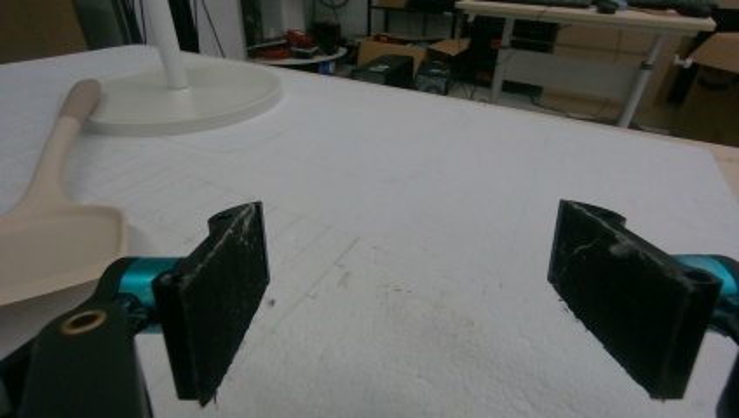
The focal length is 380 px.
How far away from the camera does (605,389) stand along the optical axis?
0.137m

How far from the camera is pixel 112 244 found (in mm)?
181

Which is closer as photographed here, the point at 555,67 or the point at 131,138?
the point at 131,138

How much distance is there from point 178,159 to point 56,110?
0.616ft

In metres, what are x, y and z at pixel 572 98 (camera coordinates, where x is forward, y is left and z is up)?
(2.206, -1.191, 0.644)

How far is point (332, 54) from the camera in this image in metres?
2.987

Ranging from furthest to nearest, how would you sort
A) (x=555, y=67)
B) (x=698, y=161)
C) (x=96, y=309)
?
1. (x=555, y=67)
2. (x=698, y=161)
3. (x=96, y=309)

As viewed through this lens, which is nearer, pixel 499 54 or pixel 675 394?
pixel 675 394

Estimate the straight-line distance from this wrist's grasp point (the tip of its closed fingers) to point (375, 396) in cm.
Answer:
6.3

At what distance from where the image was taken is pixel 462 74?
267.0 centimetres

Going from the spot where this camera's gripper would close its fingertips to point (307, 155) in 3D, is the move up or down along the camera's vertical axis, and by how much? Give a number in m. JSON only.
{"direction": "up", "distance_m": 0.047}

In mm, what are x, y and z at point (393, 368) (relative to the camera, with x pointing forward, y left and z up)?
(142, -9, -60)

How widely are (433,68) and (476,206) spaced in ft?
5.532

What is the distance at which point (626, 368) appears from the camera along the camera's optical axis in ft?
0.241

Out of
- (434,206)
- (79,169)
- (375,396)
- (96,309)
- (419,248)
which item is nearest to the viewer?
(96,309)

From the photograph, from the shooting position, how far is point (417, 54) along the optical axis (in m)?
2.393

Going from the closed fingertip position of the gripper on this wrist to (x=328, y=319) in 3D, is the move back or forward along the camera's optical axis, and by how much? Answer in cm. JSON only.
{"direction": "forward", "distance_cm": 4.8}

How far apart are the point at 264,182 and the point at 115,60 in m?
0.445

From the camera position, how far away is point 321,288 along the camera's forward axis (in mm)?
175

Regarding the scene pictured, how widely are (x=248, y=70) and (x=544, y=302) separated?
1.386 feet

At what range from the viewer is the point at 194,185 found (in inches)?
9.82

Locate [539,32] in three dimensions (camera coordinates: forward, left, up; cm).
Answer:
(199.6, -90.3, 93.4)

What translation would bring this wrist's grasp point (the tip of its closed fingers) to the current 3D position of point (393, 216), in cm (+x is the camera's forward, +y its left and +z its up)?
(11.2, -0.5, 0.1)

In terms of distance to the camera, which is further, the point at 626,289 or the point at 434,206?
the point at 434,206

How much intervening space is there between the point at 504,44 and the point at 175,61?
1718mm

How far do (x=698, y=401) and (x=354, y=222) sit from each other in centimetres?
16.3

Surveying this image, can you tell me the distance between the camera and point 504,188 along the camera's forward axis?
0.837 feet
